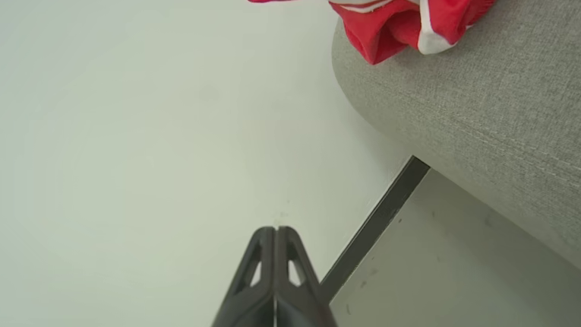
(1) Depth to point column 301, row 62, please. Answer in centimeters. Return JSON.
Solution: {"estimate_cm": 52}
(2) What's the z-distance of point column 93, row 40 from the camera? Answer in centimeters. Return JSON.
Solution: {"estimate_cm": 45}
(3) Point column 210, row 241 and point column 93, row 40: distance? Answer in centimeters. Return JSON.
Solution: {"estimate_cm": 34}
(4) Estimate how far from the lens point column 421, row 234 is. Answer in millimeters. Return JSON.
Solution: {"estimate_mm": 630}
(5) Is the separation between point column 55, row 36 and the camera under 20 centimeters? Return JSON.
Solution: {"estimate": false}
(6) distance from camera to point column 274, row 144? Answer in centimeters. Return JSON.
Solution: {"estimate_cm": 56}
